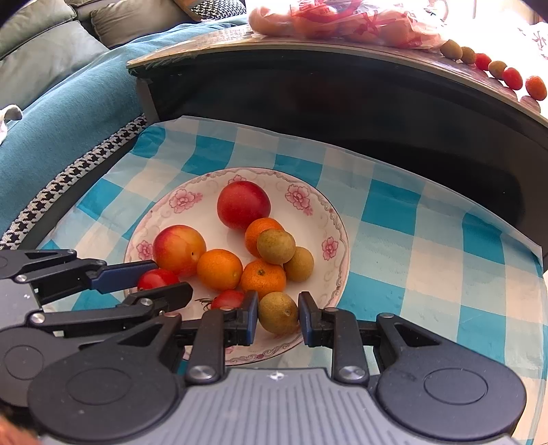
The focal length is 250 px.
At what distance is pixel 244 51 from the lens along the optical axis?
0.192 meters

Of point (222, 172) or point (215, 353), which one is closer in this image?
point (215, 353)

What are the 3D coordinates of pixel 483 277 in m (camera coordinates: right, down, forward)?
(0.201, 0.038, 0.184)

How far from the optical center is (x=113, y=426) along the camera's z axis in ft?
0.107

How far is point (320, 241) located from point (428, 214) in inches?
5.02

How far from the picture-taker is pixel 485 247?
0.201 metres

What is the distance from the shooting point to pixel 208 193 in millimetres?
252

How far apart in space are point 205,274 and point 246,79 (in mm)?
203

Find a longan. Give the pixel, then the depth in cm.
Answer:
(278,312), 13.4 cm

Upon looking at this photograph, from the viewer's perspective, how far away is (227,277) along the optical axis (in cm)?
18.4

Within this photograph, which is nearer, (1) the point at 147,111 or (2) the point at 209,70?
(2) the point at 209,70

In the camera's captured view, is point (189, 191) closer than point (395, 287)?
No

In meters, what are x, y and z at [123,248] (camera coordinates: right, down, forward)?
(-0.164, 0.011, 0.239)

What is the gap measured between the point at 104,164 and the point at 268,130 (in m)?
0.248

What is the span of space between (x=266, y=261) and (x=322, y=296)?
0.048m

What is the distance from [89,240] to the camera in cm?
24.5

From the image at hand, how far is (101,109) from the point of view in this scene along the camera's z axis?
270 millimetres

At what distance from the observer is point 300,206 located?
234mm

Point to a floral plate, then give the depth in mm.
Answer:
(178,202), 240 mm
